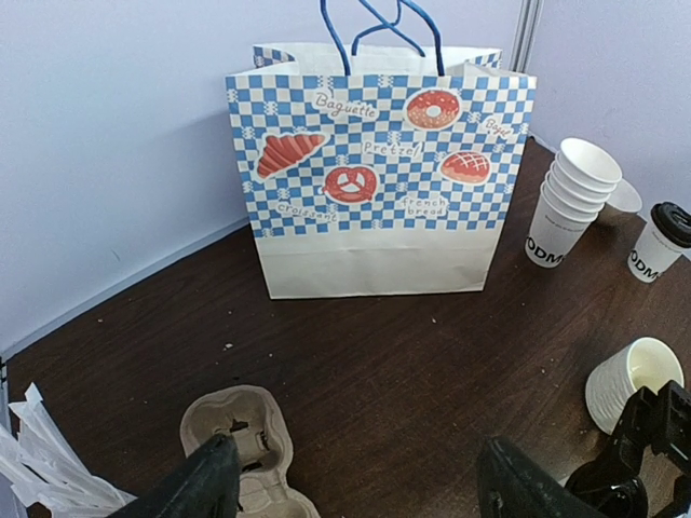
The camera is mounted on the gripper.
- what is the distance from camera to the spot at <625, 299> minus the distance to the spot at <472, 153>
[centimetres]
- 12.4 centimeters
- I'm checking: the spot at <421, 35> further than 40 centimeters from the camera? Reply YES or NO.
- YES
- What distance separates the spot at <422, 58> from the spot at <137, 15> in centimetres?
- 32.0 centimeters
